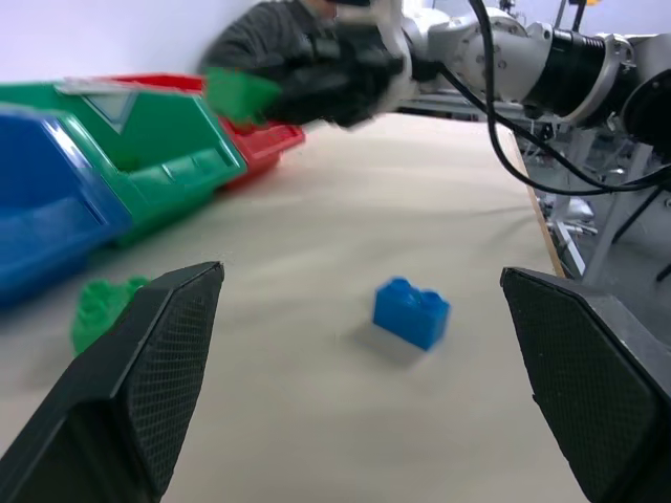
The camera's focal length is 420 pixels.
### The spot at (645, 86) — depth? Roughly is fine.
approximately 276 millimeters

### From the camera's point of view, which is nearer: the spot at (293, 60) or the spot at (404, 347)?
the spot at (404, 347)

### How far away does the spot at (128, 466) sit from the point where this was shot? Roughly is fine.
approximately 61 millimeters

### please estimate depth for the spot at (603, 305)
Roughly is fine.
approximately 71 millimeters

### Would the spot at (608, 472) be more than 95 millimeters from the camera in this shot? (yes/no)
no

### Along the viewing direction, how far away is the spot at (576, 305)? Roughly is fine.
approximately 72 millimeters

